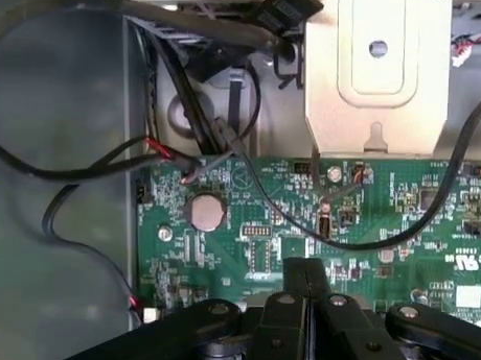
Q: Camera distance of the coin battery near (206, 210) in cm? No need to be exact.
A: 23 centimetres
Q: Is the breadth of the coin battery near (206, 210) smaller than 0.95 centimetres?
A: No
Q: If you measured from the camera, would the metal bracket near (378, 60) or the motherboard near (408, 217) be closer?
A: The metal bracket
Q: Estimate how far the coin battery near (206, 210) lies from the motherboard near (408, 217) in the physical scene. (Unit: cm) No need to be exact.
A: 11 centimetres
